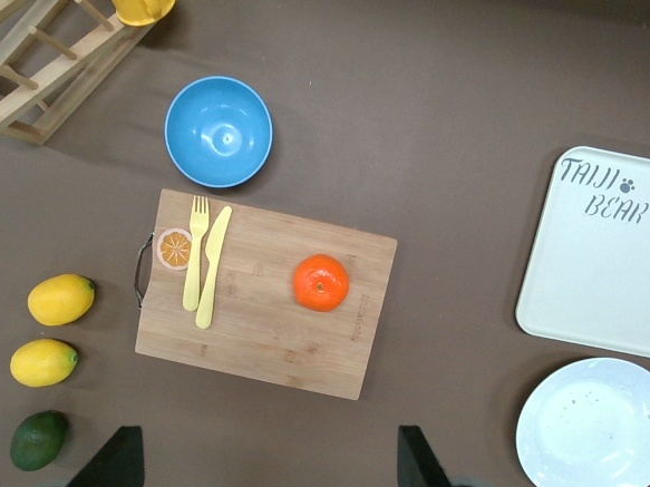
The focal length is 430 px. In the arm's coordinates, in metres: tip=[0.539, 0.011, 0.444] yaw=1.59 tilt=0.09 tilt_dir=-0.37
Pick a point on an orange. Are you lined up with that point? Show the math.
Orange: at (321, 279)
Going straight down, the gripper lands at: (300, 269)
Error right in the picture ≈ 0.026 m
Error up in the picture ≈ -0.011 m
Picture right, in the arm's axes = (cos(yaw), sin(yaw)) = (cos(1.59), sin(1.59)) = (-0.019, 1.000)
Picture up, in the arm's axes = (-sin(yaw), cos(yaw)) = (-1.000, -0.019)
Move = error right × picture right + error up × picture up = 0.026 × (-0.019, 1.000) + (-0.011) × (-1.000, -0.019) = (0.011, 0.026) m
Target = tip + move = (0.539, 0.011) + (0.011, 0.026) = (0.550, 0.037) m
Length of the move = √(0.011² + 0.026²) = 0.028 m
Lined up (within 0.02 m)? 0.028 ≥ 0.02, so no
